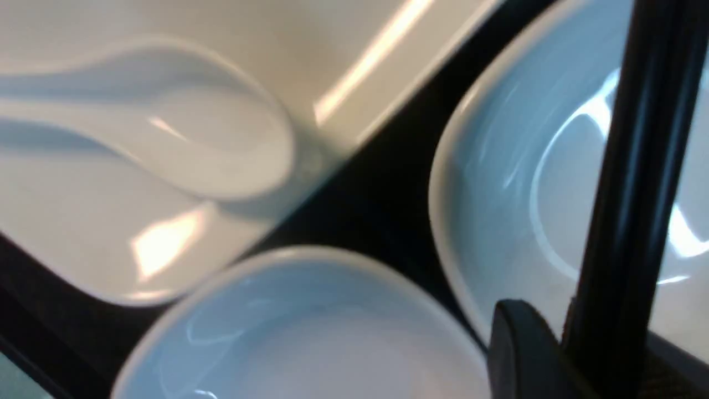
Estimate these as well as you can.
I want to know how far point (239,67) is from point (527,332). Use centimeters. Leave out the unit. -> 10.2
Depth reading at point (527,332), in centimeters? Leave out the unit. -> 9.2
Point (214,355) nearer to the lens than point (239,67)? -> No
Range to point (236,280), in centimeters? Leave out the unit. -> 14.9
When you look at this photo, can you tell me which of the two, point (168,114) or point (324,322), is positioned farther away from the camera that took it? -> point (324,322)
Estimate depth: point (550,224). Use centimeters. Leave out the unit. -> 15.3
Give me the direct distance from point (550,224) to point (168,114). Use centimeters. Leave out the unit. -> 11.8
